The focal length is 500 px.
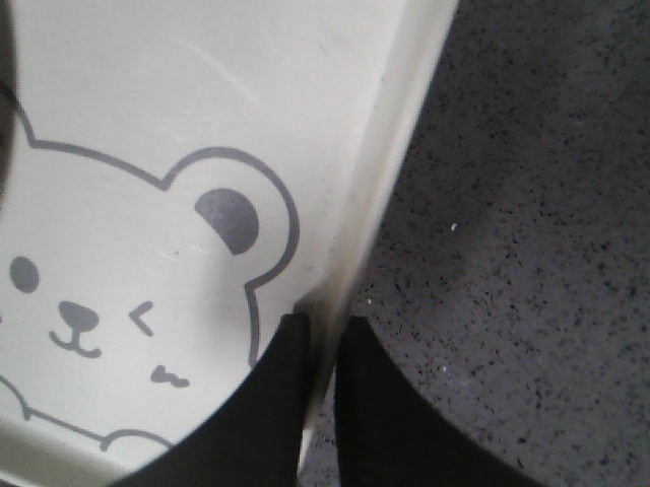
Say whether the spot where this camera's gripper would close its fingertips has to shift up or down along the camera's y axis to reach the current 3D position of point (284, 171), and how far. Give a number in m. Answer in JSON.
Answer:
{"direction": "up", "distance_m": 0.042}

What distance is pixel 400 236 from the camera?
220 mm

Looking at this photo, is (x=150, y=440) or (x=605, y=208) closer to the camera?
(x=150, y=440)

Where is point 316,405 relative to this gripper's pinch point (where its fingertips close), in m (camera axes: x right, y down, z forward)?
(-0.002, 0.012, -0.003)

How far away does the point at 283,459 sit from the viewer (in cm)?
6.5

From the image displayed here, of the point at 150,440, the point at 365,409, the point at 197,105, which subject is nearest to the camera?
the point at 365,409

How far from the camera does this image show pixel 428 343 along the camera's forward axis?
0.724ft

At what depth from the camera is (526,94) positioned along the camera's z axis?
8.15 inches

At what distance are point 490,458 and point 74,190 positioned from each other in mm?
107

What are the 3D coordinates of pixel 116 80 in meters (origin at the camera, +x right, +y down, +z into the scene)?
(-0.046, -0.032, 0.114)

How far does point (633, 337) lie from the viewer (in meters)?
0.206

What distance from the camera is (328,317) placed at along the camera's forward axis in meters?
0.122

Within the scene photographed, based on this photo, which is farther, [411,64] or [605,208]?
[605,208]

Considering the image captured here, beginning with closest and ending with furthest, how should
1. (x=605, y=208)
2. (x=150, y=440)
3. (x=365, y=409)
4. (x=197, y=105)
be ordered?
(x=365, y=409), (x=197, y=105), (x=150, y=440), (x=605, y=208)

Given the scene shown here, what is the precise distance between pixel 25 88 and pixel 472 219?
0.542 feet

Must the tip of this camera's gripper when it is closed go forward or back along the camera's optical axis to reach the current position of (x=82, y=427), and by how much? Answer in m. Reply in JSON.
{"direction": "forward", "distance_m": 0.023}

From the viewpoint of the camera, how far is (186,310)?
12.9 centimetres

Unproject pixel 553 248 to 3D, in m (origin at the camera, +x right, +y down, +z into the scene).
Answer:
(0.094, 0.010, 0.209)

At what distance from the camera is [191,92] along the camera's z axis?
0.370 ft

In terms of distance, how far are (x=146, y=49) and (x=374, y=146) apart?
55 mm

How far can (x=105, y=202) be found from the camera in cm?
12.3

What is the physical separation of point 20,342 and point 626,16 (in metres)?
0.234

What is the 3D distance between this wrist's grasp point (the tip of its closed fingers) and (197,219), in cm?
4.4

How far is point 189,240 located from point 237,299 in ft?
0.061

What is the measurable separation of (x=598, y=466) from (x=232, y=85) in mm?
214

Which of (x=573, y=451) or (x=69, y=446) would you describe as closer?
(x=69, y=446)

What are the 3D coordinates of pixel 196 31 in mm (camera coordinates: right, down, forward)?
(-27, -41, 109)
